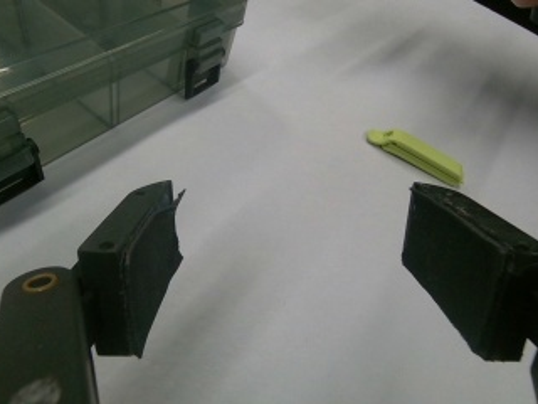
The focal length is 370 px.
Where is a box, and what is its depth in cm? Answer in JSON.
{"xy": [24, 93], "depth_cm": 13.1}
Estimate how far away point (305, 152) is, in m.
0.219
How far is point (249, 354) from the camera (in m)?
0.143
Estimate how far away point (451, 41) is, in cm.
37.2
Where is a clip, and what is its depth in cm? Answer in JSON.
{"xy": [417, 155], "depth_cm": 23.3}
